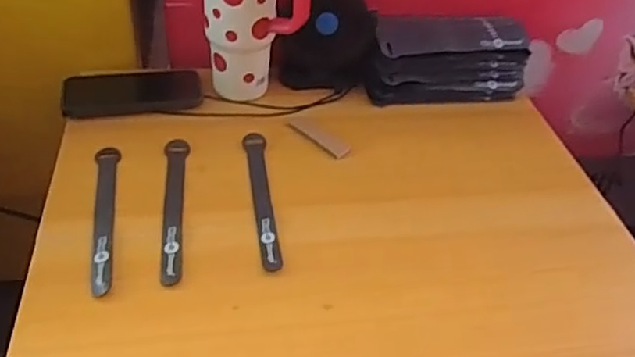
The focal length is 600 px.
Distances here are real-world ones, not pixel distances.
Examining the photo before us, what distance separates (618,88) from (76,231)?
829mm

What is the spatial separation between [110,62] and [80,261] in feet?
1.742

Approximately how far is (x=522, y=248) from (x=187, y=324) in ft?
1.068

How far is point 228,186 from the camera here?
2.108 ft

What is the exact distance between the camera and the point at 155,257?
1.852ft

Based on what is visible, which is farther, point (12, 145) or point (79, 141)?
point (12, 145)

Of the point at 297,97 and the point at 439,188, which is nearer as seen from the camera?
the point at 439,188

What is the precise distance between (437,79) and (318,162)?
0.729 feet

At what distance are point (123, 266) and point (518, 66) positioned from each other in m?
0.557

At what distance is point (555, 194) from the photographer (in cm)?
64.5

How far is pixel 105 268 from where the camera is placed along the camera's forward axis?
0.551 m

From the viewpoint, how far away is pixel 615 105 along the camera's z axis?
97.1cm

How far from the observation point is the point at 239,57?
722 mm

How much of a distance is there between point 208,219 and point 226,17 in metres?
0.239

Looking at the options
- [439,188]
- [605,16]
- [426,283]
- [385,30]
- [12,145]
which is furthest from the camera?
[12,145]

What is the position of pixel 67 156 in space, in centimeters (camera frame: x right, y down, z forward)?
(-27.5, -2.5, 66.1)

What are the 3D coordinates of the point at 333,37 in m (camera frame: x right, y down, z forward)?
(0.022, -0.187, 0.787)

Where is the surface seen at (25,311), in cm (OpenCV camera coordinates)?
(-24.3, 11.0, 50.9)

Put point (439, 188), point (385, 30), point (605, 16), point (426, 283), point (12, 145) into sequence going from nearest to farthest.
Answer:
point (426, 283), point (439, 188), point (385, 30), point (605, 16), point (12, 145)

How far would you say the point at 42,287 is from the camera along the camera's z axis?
0.526 metres

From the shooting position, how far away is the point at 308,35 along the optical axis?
0.800 m

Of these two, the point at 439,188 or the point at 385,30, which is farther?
the point at 385,30

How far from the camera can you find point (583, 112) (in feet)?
3.243
